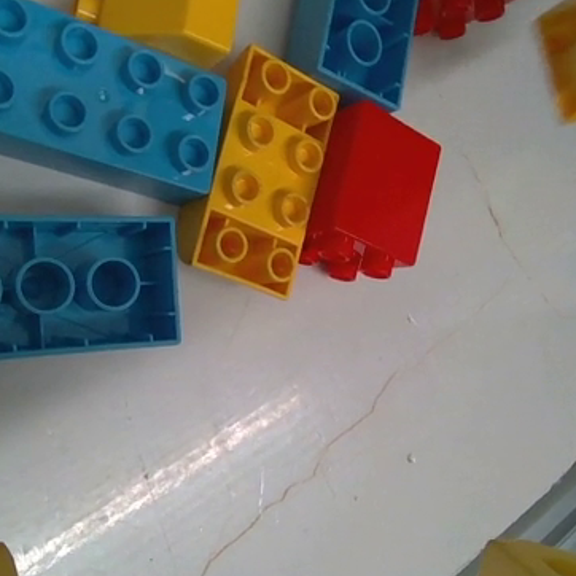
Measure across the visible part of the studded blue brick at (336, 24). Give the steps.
True size ≈ 3.6 cm
Edge pixels: (292, 17), (410, 36)
Size in the image = √((410 - 292)² + (36 - 17)²) = 120 px
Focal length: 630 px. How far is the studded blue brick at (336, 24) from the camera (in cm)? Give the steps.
Depth = focal length · true size / size in the image = 630 · 3.6 / 120 = 18.9 cm
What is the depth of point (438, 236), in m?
0.230
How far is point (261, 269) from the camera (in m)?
0.171
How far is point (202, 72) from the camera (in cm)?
16.0
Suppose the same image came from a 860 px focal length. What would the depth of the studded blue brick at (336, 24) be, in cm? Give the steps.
Depth = focal length · true size / size in the image = 860 · 3.6 / 120 = 25.8 cm
